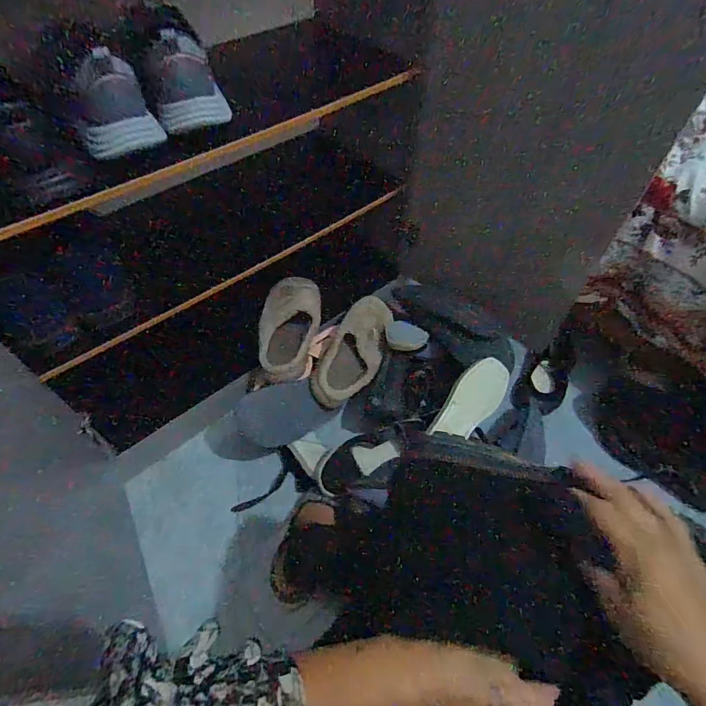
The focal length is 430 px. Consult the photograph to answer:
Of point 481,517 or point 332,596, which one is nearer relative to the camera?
point 481,517

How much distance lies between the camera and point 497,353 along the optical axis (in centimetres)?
88.9

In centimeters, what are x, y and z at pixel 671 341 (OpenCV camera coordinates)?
(57.0, -2.1, 76.3)

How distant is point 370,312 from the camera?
0.903m

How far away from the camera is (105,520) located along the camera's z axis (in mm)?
673

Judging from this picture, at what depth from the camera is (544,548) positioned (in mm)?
363

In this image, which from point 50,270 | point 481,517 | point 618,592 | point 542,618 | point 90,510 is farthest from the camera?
point 90,510

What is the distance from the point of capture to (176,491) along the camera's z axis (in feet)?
2.693

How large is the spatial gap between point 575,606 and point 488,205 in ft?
2.244

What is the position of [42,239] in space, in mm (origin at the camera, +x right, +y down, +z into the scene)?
(-389, -142, 535)

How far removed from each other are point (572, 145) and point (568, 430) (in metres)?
0.573

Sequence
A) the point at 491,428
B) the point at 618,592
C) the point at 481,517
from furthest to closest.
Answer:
1. the point at 491,428
2. the point at 481,517
3. the point at 618,592

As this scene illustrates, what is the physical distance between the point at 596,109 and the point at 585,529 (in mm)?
653

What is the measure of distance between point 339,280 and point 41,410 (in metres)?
0.559

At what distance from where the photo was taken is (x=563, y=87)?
698mm

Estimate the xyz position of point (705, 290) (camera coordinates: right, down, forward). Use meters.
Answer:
(0.567, -0.101, 0.687)

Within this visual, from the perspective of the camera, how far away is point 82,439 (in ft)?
2.141

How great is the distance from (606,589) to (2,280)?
0.690 metres

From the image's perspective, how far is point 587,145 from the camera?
0.694 metres

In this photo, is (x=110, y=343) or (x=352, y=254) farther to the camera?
(x=352, y=254)

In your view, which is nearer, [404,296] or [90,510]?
[90,510]

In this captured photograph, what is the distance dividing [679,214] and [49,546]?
1051 millimetres

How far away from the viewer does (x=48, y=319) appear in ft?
1.881
